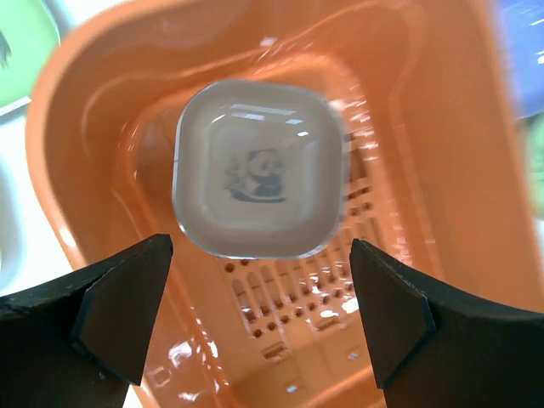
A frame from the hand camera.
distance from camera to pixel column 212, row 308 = 32.6 centimeters
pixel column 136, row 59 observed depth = 19.7 centimeters
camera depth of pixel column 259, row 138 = 29.3 centimeters
